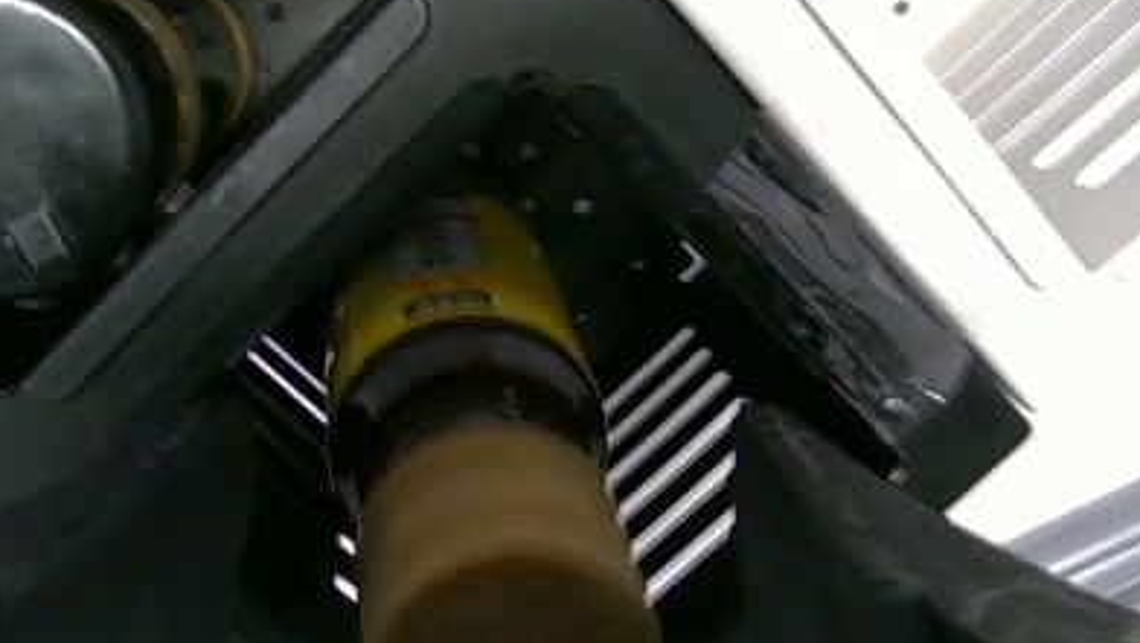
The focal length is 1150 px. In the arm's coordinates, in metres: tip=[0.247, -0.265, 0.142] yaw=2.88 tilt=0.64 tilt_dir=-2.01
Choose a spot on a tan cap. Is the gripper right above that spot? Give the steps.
Tan cap: at (495, 589)
Where the gripper would land: (486, 421)
Offset right in the picture ~ -0.004 m
Offset up in the picture ~ 0.003 m
Picture right, in the arm's axes = (cos(yaw), sin(yaw)) = (cos(2.88), sin(2.88)) = (-0.966, 0.259)
Picture up, in the arm's axes = (-sin(yaw), cos(yaw)) = (-0.259, -0.966)
Move = offset right * picture right + offset up * picture up = -0.004 * (-0.966, 0.259) + 0.003 * (-0.259, -0.966) = (0.003, -0.004) m
Goal = tip + move = (0.247, -0.265) + (0.003, -0.004) = (0.250, -0.269) m
Length of the move = sqrt(0.003**2 + (-0.004)**2) = 0.005 m
Lined up (within 0.02 m)? 0.005 < 0.02, so yes
